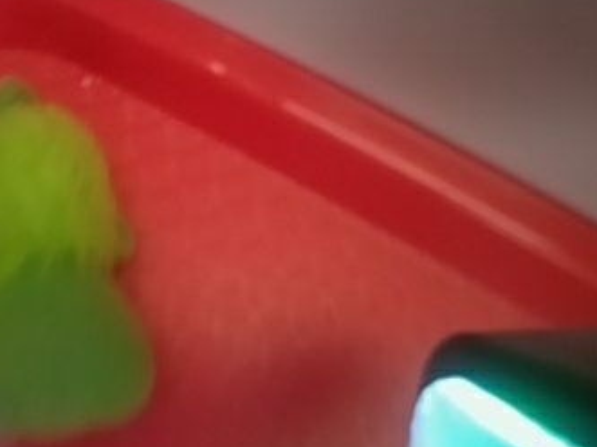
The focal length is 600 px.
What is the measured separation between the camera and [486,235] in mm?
141

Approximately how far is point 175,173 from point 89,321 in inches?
1.92

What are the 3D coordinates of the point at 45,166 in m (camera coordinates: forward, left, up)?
(0.112, 0.049, 0.011)

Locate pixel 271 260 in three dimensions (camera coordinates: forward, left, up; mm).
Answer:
(142, 6, -9)

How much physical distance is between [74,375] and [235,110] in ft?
0.24

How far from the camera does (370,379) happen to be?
139 mm

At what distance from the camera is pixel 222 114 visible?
144mm

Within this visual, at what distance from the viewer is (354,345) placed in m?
0.14

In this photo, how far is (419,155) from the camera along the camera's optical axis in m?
0.14

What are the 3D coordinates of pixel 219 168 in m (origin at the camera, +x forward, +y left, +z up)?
(0.146, 0.019, 0.014)

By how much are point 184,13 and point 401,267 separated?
3.17 inches

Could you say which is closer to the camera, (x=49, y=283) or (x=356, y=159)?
(x=49, y=283)

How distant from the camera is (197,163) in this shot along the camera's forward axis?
146 millimetres

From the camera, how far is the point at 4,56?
14.6 centimetres

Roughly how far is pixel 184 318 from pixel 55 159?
1.84 inches

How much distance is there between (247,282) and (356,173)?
0.04m

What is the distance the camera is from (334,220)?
0.482ft

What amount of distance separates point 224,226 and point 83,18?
0.06 m

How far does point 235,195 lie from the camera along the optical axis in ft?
0.47

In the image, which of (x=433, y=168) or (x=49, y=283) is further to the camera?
(x=433, y=168)
